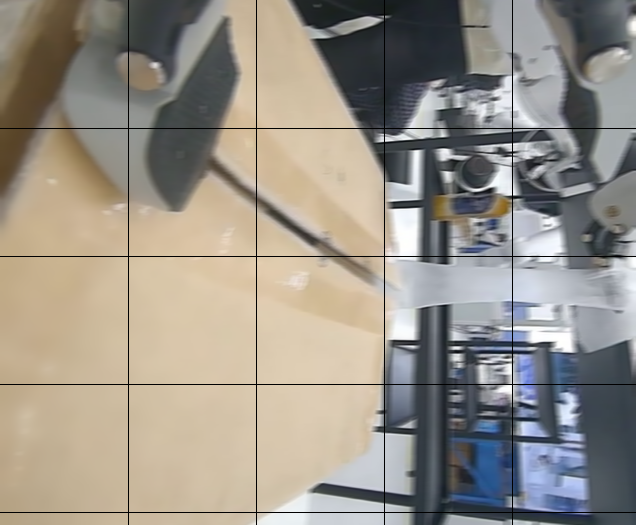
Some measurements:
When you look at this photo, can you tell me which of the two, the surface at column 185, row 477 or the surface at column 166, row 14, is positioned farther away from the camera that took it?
The surface at column 185, row 477 is further.

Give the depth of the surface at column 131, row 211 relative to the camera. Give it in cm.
Estimated at 10.5 cm.

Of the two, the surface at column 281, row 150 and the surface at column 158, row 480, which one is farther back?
The surface at column 281, row 150 is farther.

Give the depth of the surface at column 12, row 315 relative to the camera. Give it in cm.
Roughly 8.3 cm from the viewpoint.

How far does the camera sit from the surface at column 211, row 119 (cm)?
Its depth is about 9.2 cm.

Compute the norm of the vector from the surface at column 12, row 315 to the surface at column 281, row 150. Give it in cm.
Just about 12.1 cm.

